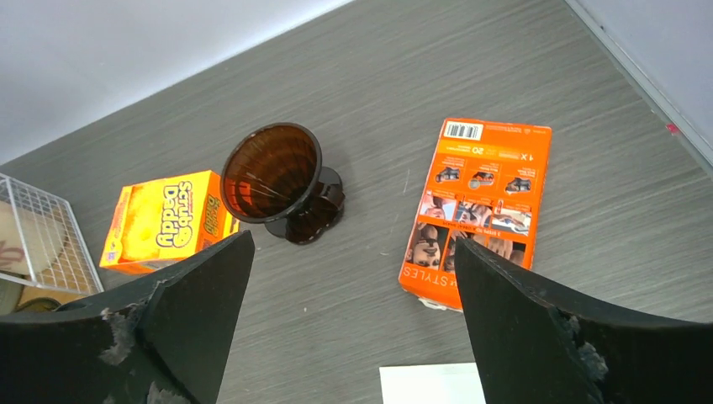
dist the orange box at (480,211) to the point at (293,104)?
285mm.

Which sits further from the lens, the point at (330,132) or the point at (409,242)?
The point at (330,132).

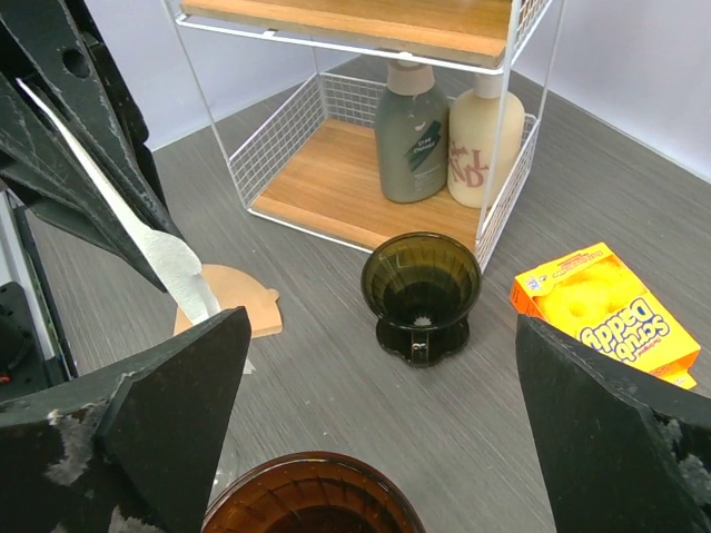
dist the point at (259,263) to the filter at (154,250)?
397mm.

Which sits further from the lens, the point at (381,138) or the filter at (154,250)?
The point at (381,138).

